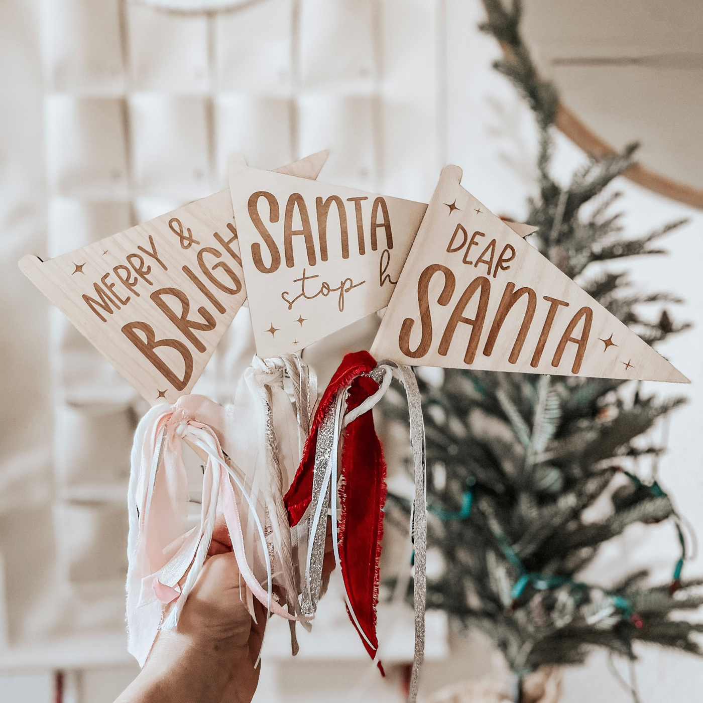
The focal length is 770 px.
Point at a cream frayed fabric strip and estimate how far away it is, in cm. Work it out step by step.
Position in the image: (273, 453)
Endpoints: (269, 358), (293, 652)
Apparent size = √((293 − 269)² + (652 − 358)²) = 295 px
Real size ≈ 17.6 cm
Distance = focal length × real size ÷ apparent size = 770 × 17.6 ÷ 295 = 45.9 cm
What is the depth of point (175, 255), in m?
0.45
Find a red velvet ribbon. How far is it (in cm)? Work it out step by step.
Position in the image: (352, 492)
Endpoints: (346, 354), (380, 669)
Apparent size = √((380 − 346)² + (669 − 354)²) = 317 px
Real size ≈ 18.9 cm
Distance = focal length × real size ÷ apparent size = 770 × 18.9 ÷ 317 = 45.9 cm
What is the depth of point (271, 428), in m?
0.46
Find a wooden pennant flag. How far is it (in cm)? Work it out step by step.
Position in the image: (500, 304)
Endpoints: (407, 261), (686, 382)
Apparent size = √((686 − 407)² + (382 − 261)²) = 304 px
Real size ≈ 18.0 cm
Distance = focal length × real size ÷ apparent size = 770 × 18.0 ÷ 304 = 45.6 cm
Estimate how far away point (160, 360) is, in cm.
44.4
